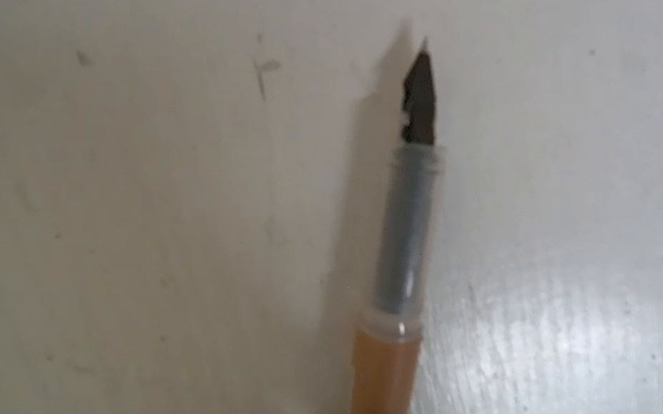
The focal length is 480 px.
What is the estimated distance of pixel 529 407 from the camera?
9.5cm

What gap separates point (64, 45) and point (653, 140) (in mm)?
101

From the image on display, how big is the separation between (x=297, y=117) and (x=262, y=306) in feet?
0.11

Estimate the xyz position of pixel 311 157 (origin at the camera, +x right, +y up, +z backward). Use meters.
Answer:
(-0.003, 0.008, -0.084)

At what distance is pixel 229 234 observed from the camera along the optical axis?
87 mm

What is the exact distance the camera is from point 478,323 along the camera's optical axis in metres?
0.09

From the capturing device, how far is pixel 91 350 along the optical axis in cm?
9.2

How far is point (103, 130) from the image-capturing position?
83 millimetres

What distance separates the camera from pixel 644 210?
85mm

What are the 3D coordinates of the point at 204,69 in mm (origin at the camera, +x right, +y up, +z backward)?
(-21, 21, -81)

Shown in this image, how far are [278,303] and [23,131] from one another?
0.05m

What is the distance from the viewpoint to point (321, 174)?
0.277ft

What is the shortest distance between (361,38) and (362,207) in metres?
0.03

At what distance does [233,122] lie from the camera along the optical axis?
0.271 ft

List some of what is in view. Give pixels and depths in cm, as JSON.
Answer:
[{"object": "tan-brown pen", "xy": [382, 382], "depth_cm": 8.6}]
